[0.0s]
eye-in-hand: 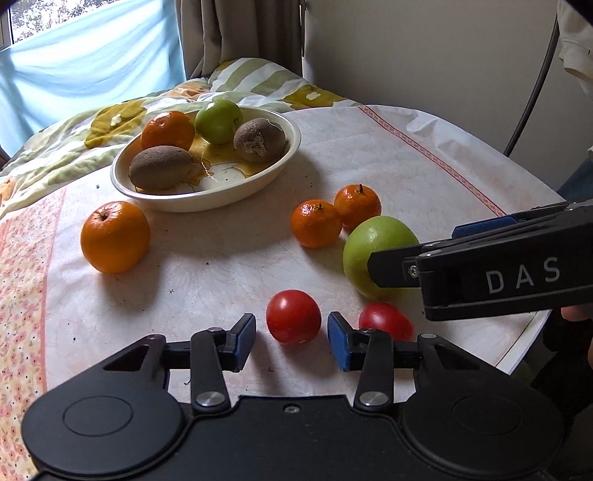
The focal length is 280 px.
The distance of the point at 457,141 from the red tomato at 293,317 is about 32.5 cm.
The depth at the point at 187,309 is 17.4 cm.
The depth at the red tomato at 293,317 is 14.0 cm.
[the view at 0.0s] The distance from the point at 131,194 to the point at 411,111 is 41.3 cm.
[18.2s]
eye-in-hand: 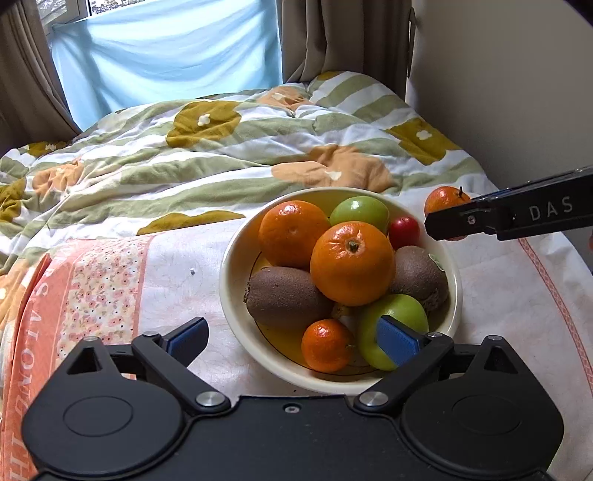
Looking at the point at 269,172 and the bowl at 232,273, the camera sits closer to the bowl at 232,273.
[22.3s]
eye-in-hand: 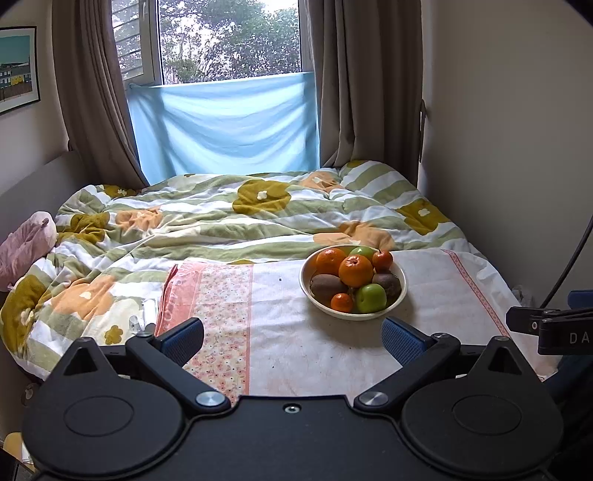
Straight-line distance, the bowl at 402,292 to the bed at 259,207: 79.9 cm.
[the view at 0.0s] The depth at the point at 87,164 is 60.9 cm.
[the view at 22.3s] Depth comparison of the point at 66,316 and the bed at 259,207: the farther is the bed at 259,207.
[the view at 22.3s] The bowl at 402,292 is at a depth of 45.7 cm.
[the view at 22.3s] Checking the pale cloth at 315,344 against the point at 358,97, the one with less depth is the pale cloth at 315,344.
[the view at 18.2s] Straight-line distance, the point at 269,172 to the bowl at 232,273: 45.9 cm.
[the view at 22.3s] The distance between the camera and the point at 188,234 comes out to 100.3 cm.
